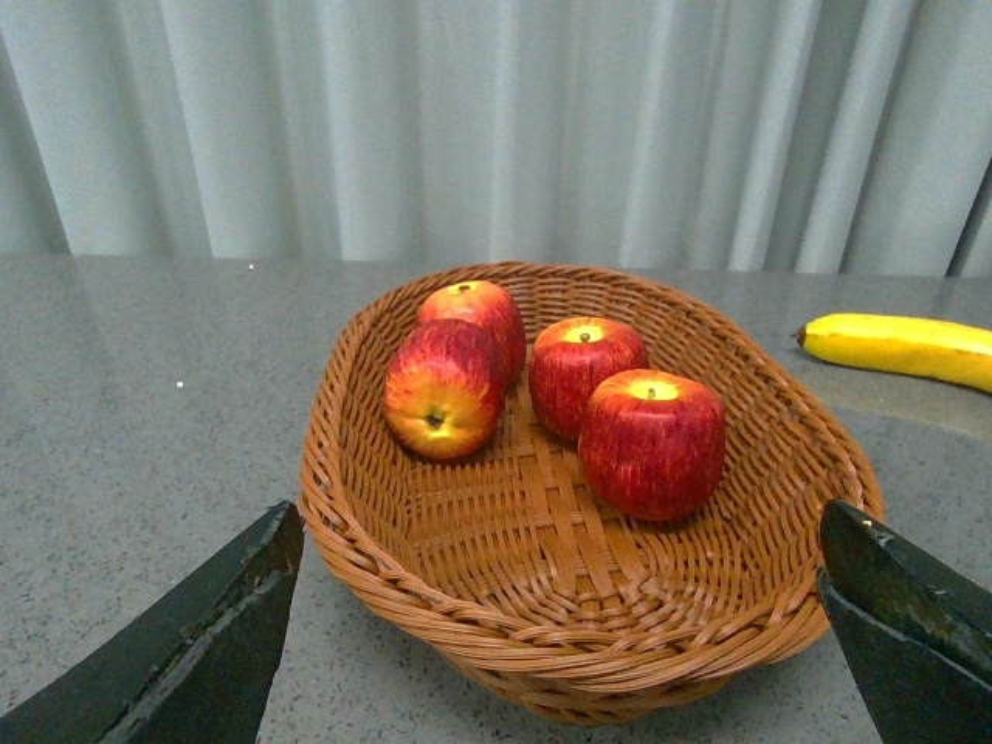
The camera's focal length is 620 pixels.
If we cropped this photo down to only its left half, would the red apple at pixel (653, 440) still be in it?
no
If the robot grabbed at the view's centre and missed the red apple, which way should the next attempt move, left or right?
right
